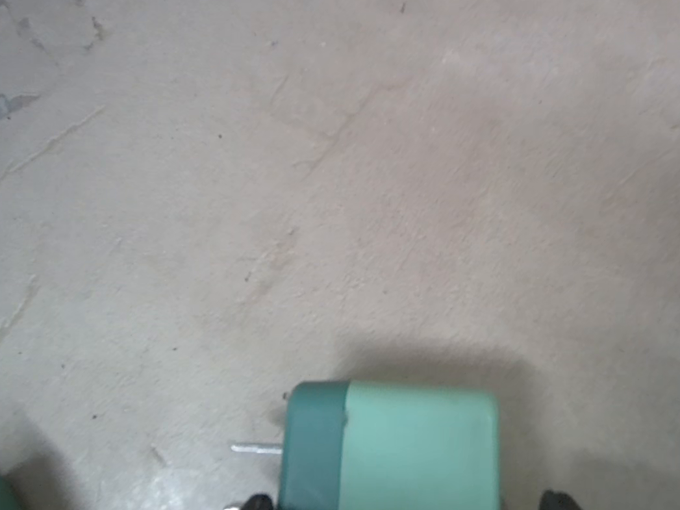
In the real scene, the spot at (359, 228) and the spot at (207, 447) are separated by seven centimetres, point to point.
From where the picture was taken, the spot at (109, 181) is about sixteen centimetres away.
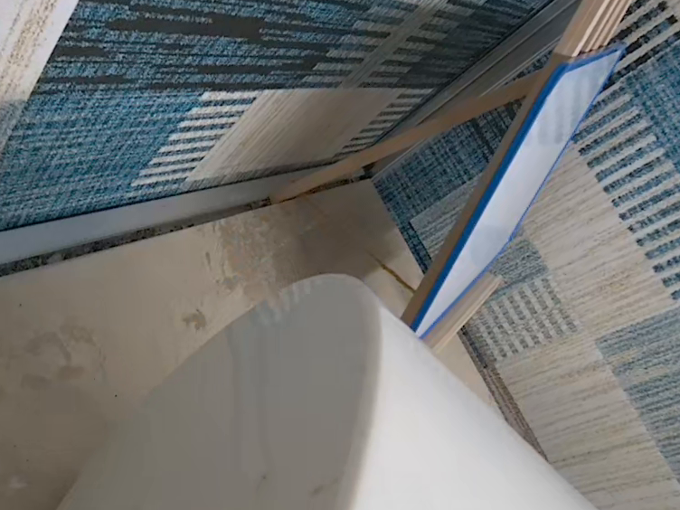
In the real scene, the spot at (334, 132) and the spot at (526, 112) are separated by twenty-nine centimetres, point to point.
From where the picture was taken, the spot at (334, 132) is about sixty-six centimetres away.
